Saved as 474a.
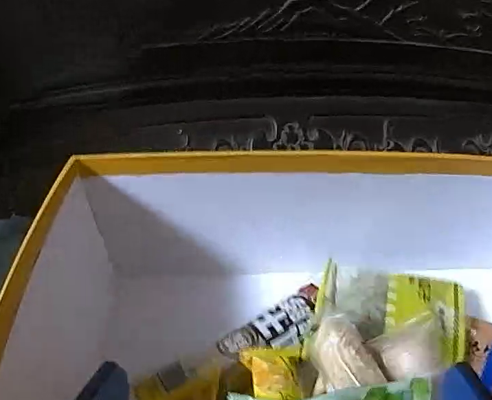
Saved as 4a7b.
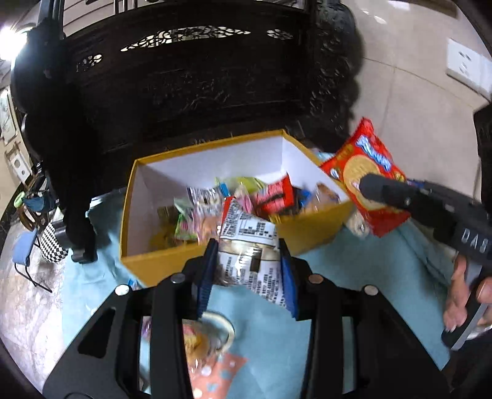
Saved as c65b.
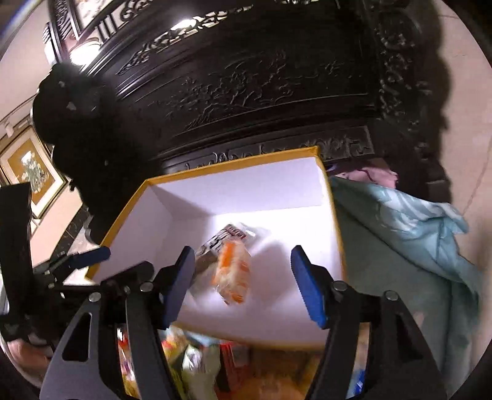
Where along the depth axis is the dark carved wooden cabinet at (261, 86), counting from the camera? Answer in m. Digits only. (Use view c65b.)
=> 0.273
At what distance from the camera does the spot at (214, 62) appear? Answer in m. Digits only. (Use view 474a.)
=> 0.306
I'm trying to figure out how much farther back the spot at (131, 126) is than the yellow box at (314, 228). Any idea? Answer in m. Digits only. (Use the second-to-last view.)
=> 0.093
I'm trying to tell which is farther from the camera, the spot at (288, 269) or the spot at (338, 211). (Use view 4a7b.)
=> spot at (338, 211)
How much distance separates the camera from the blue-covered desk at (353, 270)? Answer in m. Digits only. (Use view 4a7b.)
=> 0.275
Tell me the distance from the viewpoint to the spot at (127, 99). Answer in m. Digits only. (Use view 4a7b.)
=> 0.303
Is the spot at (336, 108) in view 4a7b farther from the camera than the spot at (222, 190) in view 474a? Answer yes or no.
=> yes
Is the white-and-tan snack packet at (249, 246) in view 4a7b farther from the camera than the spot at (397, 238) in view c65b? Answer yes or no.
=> no
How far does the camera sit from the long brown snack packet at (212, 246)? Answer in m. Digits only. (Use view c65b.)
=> 0.287
